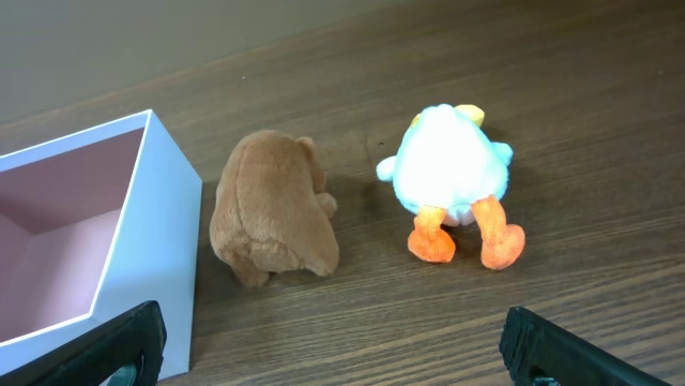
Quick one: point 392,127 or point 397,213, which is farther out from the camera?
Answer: point 392,127
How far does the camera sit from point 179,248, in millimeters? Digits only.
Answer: 269
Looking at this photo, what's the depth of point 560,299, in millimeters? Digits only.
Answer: 211
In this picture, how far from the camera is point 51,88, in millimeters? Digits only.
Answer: 556
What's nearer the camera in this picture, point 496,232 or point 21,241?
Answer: point 496,232
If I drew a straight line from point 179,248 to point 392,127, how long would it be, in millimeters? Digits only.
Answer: 227
